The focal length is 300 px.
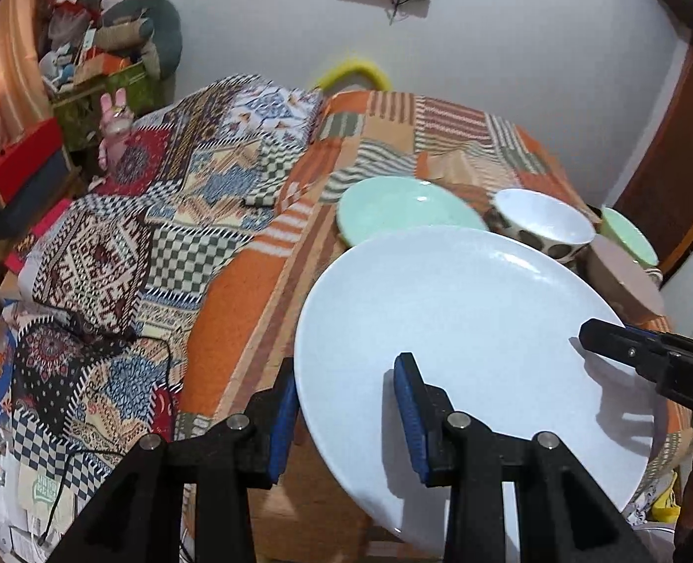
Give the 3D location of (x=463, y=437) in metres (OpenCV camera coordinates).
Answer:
(0.030, 0.040, 0.066)

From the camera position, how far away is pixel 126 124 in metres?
0.54

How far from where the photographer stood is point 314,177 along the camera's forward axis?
18.59 inches

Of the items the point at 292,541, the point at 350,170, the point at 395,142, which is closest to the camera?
the point at 292,541

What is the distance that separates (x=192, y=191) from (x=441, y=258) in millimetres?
505

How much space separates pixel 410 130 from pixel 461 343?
0.63m

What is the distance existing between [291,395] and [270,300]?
18.9 cm

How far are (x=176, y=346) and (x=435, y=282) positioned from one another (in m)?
0.36

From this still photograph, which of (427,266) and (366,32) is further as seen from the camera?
(366,32)

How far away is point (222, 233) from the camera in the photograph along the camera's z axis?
436 millimetres

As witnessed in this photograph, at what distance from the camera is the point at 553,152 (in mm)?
1485

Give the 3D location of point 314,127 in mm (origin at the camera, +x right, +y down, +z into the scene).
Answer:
(-73, -348, 624)

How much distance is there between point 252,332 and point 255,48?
1.43 m

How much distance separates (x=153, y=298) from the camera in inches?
15.65

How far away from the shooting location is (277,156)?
1.689 ft

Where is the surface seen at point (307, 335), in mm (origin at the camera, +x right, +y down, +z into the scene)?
(-15, 21, 115)

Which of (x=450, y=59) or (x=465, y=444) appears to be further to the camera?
(x=450, y=59)

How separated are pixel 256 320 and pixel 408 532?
21.8 cm

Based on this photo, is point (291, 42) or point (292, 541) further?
point (291, 42)

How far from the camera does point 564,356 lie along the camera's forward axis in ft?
0.44

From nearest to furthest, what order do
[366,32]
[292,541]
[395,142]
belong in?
[292,541]
[395,142]
[366,32]

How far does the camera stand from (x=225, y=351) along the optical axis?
232 millimetres

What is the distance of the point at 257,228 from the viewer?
452 millimetres
